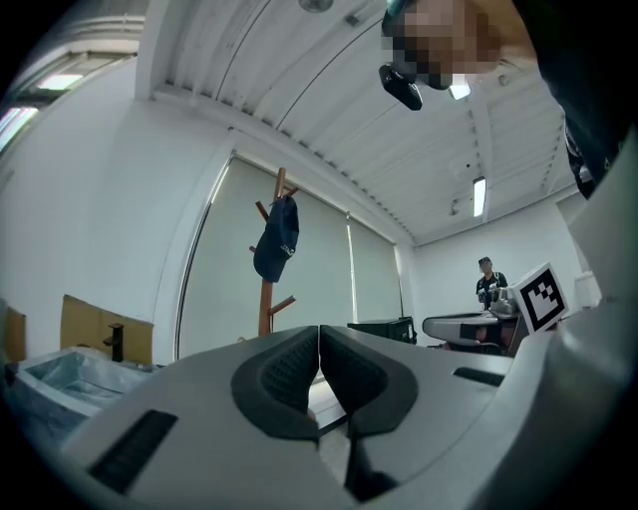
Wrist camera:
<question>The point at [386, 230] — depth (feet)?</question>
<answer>10.0 ft.</answer>
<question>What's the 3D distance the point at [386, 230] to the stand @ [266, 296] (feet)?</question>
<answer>10.2 ft.</answer>
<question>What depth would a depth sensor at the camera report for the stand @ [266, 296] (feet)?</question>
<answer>1.4 ft.</answer>
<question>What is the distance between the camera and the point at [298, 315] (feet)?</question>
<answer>4.5 ft.</answer>
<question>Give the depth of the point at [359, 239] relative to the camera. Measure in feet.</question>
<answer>8.1 ft.</answer>
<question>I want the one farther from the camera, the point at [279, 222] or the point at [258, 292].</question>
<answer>The point at [258, 292].</answer>
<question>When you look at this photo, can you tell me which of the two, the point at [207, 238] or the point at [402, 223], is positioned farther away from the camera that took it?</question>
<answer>The point at [402, 223].</answer>
